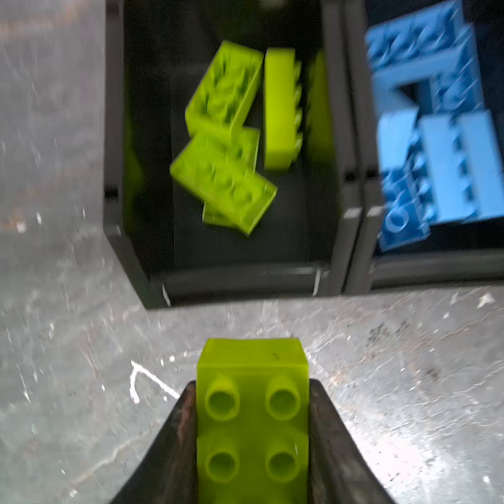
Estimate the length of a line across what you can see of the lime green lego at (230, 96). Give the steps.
True size: about 3.6 cm
Edge pixels: (200, 83), (251, 105)
Size in the image = sqrt((251 - 200)^2 + (105 - 83)^2) = 56 px
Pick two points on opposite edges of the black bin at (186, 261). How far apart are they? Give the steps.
True size: about 12.0 cm
Edge pixels: (105, 153), (355, 153)
Size in the image = 355 - 105 = 250 px
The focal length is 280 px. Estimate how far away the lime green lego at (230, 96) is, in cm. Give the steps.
Distance = focal length * true size / size in the image = 280 * 3.6 / 56 = 18.0 cm
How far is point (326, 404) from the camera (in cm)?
7.5
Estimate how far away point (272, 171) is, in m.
0.21
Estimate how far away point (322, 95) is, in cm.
15.2
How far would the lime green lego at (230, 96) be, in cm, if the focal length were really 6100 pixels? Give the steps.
Distance = focal length * true size / size in the image = 6100 * 3.6 / 56 = 392.1 cm
